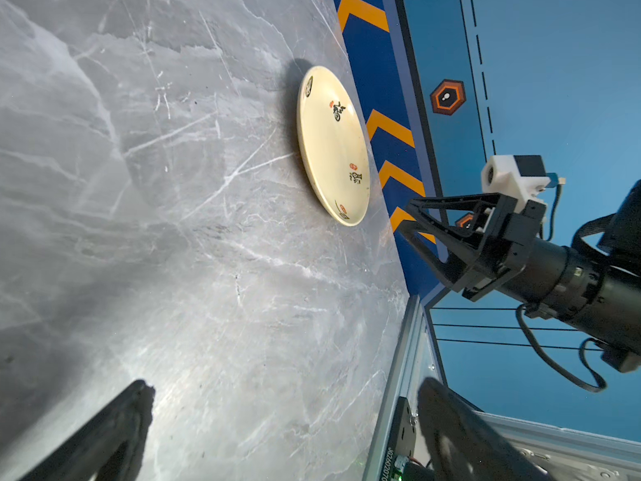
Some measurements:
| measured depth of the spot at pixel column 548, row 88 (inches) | 15.7 |
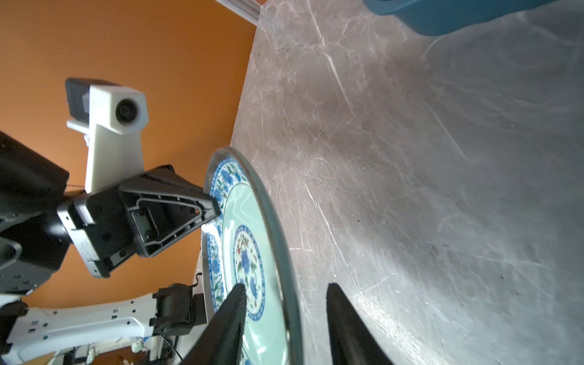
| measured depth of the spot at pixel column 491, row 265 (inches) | 5.4 |
